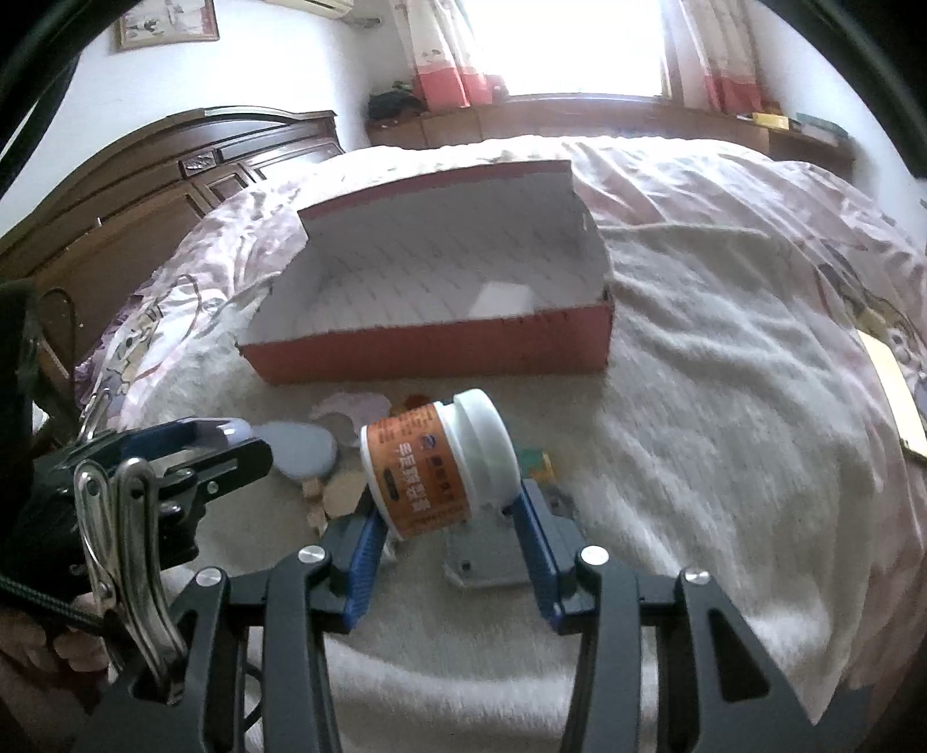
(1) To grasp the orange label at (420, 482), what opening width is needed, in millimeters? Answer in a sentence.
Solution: The real-world width of the orange label at (420, 482) is close to 22 millimeters.
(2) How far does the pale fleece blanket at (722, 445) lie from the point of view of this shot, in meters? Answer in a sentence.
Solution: The estimated depth of the pale fleece blanket at (722, 445) from the camera is 0.155 meters.
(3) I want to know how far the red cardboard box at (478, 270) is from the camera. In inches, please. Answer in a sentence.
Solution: In this image, the depth of the red cardboard box at (478, 270) is roughly 12.0 inches.
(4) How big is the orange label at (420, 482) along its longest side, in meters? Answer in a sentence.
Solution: The longest measurement of the orange label at (420, 482) is around 0.036 meters.
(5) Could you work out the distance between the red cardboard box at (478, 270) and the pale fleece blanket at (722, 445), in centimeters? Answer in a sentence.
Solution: The direct distance between the red cardboard box at (478, 270) and the pale fleece blanket at (722, 445) works out to 24.2 centimeters.
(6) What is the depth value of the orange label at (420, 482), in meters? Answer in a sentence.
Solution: Relative to the camera, the orange label at (420, 482) sits at a depth of 0.095 meters.
